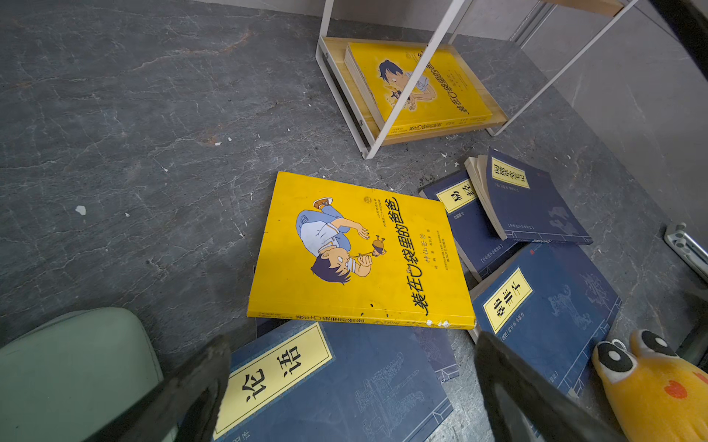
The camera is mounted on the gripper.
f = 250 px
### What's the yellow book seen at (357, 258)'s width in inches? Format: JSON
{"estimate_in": 5.7}

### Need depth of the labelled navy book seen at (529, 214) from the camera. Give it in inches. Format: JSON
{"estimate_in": 14.1}

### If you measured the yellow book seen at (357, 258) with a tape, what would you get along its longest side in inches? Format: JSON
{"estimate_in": 8.2}

